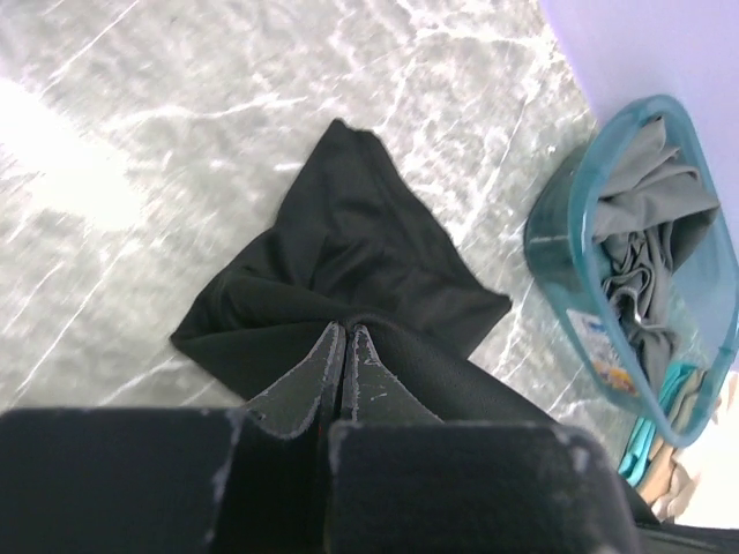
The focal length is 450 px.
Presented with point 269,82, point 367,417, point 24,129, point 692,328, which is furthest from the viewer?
point 692,328

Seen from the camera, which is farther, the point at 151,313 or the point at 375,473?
the point at 151,313

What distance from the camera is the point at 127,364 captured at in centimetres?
26.8

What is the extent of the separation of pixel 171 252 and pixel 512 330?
0.33 m

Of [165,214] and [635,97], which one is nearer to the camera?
[165,214]

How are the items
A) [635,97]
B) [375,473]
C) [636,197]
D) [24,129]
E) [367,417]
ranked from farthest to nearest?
[635,97] → [636,197] → [24,129] → [367,417] → [375,473]

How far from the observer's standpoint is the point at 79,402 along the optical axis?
25.5cm

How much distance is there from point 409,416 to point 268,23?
31.1 cm

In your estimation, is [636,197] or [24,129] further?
[636,197]

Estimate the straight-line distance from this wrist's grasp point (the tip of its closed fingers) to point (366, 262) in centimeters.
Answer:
20.3

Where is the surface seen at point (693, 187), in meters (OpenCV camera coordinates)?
(0.325, -0.092, 0.447)

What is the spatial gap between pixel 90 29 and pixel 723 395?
0.76 metres

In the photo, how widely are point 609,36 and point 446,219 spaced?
0.856ft

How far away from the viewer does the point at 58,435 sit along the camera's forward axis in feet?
0.11

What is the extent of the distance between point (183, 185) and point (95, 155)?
0.161 feet

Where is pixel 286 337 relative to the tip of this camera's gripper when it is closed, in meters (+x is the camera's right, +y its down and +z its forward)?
(-0.037, 0.013, 0.093)

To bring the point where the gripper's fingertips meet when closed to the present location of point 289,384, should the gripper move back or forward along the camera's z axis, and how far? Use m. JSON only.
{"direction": "back", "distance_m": 0.057}

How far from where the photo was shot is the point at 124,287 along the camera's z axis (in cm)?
26.5

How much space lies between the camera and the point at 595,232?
42.0cm

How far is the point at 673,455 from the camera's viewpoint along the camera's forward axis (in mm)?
571

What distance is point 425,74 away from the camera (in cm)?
38.1

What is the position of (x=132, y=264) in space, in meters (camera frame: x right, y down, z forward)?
(-0.140, -0.009, 0.267)

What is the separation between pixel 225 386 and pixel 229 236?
0.10 metres

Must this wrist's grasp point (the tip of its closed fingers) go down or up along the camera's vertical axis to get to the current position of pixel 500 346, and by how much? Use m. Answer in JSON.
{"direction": "down", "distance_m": 0.049}

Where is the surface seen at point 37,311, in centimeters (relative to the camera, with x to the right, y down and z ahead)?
(-18.0, 1.7, 24.3)

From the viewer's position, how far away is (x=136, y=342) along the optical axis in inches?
10.65

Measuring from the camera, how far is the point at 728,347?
22.28 inches
